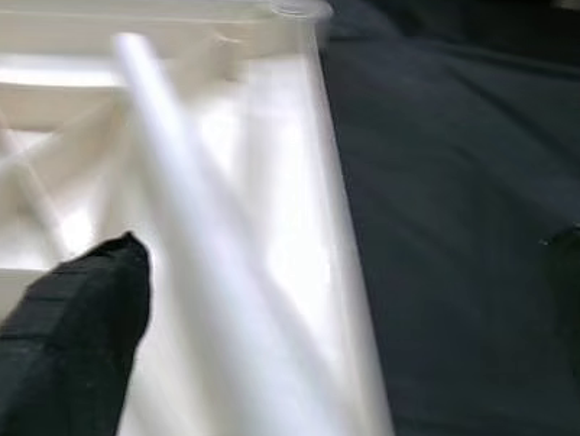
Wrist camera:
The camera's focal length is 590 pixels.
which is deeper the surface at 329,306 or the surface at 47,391 The surface at 329,306
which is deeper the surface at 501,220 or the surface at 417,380 The surface at 501,220
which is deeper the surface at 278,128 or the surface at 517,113 The surface at 517,113
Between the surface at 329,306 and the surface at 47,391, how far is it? 18.1 cm
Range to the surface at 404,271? 28.7 cm
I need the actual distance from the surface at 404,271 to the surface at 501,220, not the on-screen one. 7.8 cm
